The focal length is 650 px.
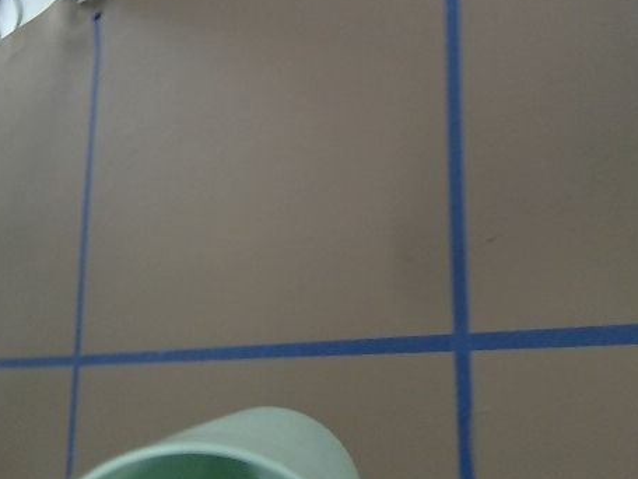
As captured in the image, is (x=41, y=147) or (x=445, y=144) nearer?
(x=445, y=144)

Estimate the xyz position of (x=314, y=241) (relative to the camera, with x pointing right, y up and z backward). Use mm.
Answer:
(-3, -1, -450)

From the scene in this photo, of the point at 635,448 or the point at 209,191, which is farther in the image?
the point at 209,191

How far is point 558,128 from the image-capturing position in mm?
357

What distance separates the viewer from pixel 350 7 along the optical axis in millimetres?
458

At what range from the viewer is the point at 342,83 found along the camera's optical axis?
45.3 cm

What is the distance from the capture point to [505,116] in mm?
376

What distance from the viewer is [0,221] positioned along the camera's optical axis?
0.719 m

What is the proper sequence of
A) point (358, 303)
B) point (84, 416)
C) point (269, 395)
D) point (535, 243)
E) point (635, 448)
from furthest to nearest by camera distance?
point (84, 416) > point (269, 395) > point (358, 303) > point (535, 243) > point (635, 448)

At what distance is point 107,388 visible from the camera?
0.564m

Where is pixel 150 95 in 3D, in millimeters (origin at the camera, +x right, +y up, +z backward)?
(-154, 131, -585)

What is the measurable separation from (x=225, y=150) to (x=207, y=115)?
0.134 feet

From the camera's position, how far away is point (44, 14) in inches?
28.63

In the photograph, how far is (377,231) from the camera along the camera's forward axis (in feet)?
1.378

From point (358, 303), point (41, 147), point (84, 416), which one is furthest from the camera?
point (41, 147)

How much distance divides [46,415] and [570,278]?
0.497 metres

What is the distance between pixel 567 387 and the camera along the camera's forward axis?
13.26 inches

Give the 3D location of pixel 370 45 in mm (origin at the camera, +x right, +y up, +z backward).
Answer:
(35, 134, -443)

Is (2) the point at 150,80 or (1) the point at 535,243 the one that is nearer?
(1) the point at 535,243

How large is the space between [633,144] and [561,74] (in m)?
0.057

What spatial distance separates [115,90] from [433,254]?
15.03 inches

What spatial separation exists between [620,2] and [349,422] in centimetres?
29.1

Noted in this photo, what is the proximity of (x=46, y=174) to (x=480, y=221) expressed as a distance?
0.486 m
